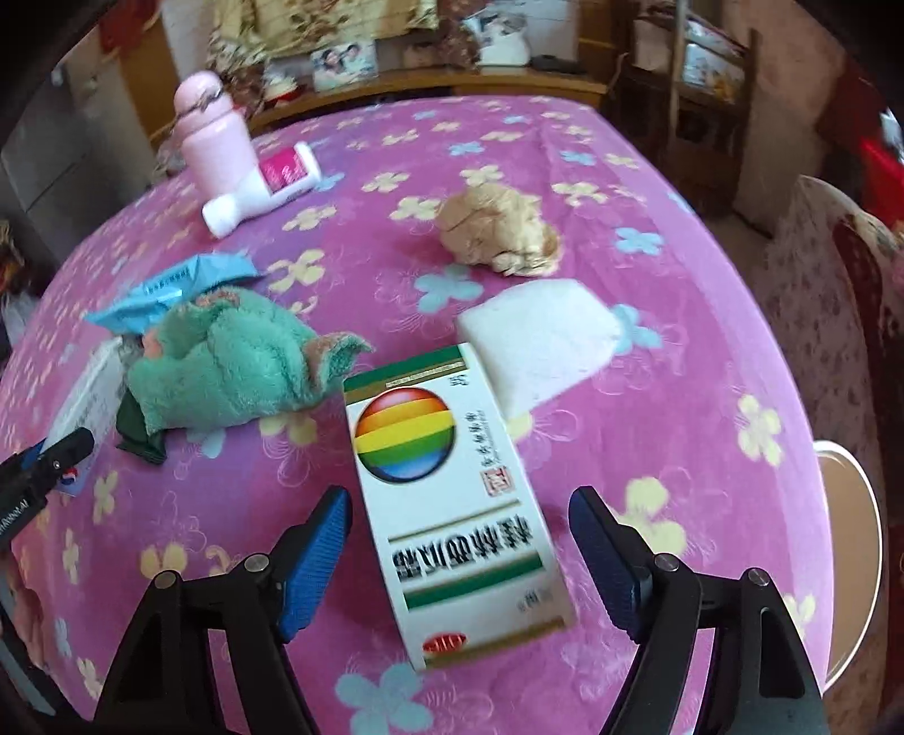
the green towel located at <226, 368> distance to camera (metres): 0.114
the rainbow-logo medicine box located at <447, 498> width (real) (metres): 0.050
measured depth of the rainbow-logo medicine box located at <447, 498> (metres): 0.100
